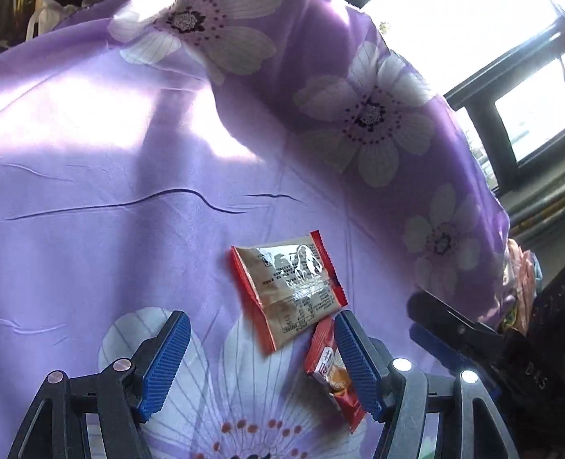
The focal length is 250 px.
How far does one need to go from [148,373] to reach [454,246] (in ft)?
1.842

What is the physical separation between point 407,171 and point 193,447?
0.438 m

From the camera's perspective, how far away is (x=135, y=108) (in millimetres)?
156

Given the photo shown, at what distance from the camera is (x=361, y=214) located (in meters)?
0.328

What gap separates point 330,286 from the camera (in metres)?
0.201

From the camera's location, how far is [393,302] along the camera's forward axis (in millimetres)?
284

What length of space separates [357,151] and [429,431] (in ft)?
1.388

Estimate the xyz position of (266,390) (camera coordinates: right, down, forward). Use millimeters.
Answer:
(-8, 98, 131)

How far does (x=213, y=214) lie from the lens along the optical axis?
163 millimetres

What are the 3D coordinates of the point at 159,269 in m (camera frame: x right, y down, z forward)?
(-0.064, 0.020, 0.121)

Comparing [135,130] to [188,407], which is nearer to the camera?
[188,407]

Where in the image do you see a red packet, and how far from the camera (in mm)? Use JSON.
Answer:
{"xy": [333, 378], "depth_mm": 152}

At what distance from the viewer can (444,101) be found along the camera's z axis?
0.327m

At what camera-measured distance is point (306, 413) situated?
0.141 metres

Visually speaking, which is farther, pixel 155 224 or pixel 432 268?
pixel 432 268

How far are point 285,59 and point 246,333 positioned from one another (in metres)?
0.332

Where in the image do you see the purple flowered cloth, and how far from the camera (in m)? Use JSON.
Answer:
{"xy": [103, 173], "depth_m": 0.121}

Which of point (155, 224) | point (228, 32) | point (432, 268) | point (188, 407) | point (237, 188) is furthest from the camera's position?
point (432, 268)

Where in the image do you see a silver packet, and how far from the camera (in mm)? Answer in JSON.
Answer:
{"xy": [289, 287], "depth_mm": 169}

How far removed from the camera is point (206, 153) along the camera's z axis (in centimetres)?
17.3
